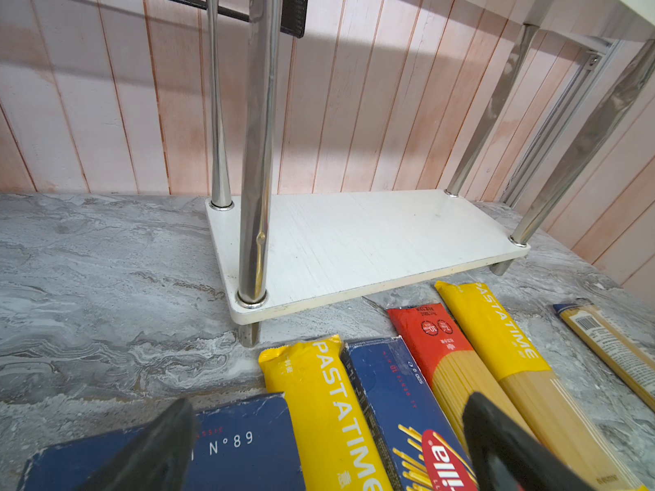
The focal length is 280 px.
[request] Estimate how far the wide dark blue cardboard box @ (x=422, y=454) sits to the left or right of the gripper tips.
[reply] 0.076 meters to the right
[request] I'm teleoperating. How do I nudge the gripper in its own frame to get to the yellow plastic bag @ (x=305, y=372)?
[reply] 0.020 meters to the left, 0.120 meters down, 0.122 meters forward
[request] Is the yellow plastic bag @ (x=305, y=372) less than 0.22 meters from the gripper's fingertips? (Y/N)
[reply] Y
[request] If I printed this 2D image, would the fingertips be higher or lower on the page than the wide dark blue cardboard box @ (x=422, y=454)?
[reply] higher
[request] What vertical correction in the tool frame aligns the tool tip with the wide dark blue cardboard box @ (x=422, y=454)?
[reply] 0.142 meters down
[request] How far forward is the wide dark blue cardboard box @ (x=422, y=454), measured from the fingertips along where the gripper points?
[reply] 0.065 meters
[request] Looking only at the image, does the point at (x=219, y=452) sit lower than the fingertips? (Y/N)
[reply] Y
